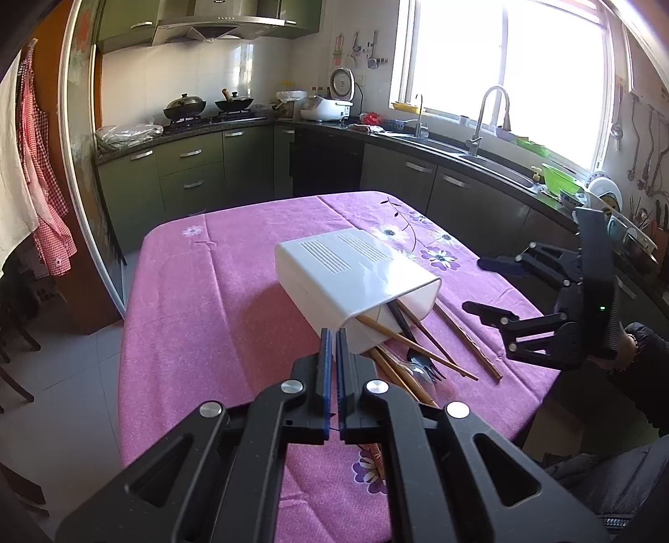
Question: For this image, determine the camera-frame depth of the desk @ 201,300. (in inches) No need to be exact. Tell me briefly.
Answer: Looks like 12 in.

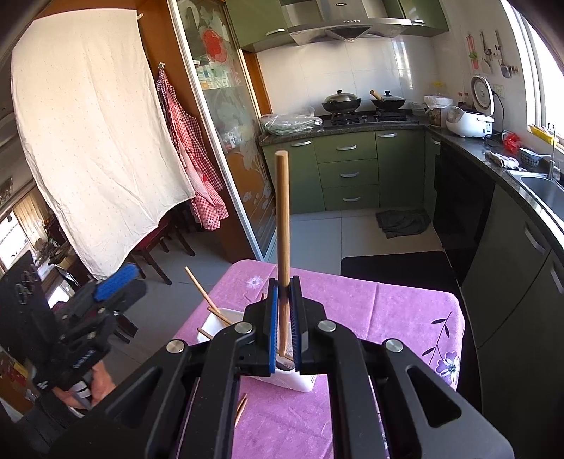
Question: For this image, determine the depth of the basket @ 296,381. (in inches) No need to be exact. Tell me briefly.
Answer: Looks like 9 in.

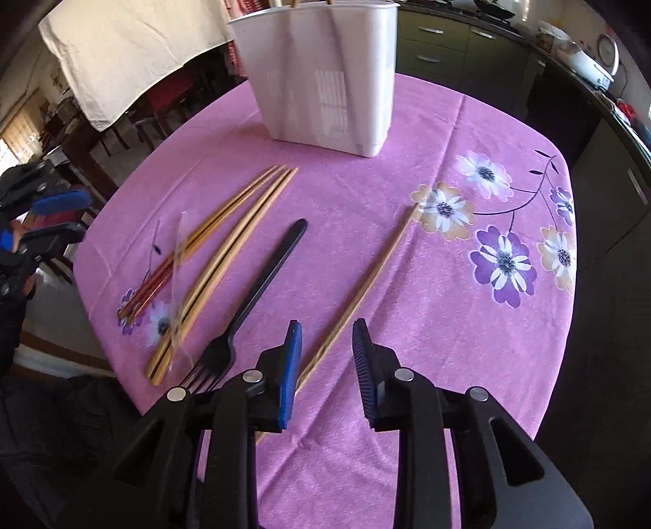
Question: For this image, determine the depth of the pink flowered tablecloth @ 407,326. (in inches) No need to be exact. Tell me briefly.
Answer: Looks like 6 in.

